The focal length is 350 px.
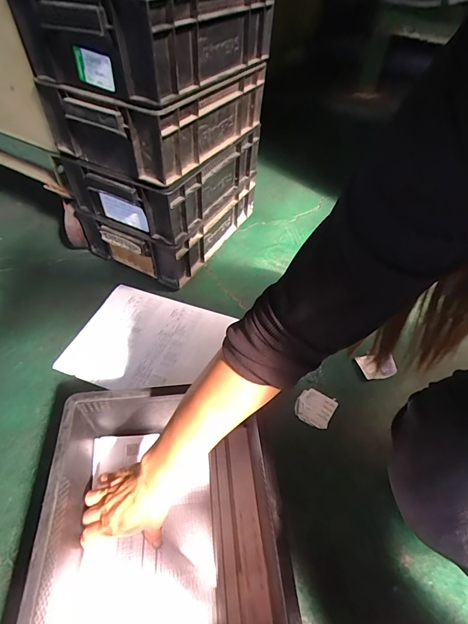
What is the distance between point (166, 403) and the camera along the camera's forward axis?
0.47m

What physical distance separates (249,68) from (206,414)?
62.8 cm

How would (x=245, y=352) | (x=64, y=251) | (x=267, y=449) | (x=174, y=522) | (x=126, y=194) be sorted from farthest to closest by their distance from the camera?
(x=64, y=251), (x=126, y=194), (x=174, y=522), (x=267, y=449), (x=245, y=352)

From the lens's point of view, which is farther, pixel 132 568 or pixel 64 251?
pixel 64 251

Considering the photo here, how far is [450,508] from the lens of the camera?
0.20 meters

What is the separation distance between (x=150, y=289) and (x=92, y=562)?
46.1 cm

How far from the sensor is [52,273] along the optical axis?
29.75 inches

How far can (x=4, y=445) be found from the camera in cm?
51.8

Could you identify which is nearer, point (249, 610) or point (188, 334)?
point (249, 610)

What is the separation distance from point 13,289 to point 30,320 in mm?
103

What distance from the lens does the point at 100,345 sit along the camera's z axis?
2.084 feet

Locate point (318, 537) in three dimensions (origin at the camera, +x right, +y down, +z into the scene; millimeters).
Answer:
(110, 292, 458)

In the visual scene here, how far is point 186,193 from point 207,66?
0.622 ft

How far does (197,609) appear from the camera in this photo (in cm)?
39.6

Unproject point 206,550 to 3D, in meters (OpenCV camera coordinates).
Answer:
(-0.034, 0.295, 0.436)

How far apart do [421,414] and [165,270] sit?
0.56 m

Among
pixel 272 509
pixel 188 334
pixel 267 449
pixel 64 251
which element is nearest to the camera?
pixel 272 509

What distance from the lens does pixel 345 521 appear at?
1.564ft

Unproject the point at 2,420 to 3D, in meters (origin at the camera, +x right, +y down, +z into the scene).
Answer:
(-0.358, 0.168, 0.546)

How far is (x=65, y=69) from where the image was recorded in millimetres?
514

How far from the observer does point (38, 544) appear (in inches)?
13.59

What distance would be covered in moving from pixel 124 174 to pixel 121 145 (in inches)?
2.26

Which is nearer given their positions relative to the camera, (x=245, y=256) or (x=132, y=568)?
(x=132, y=568)
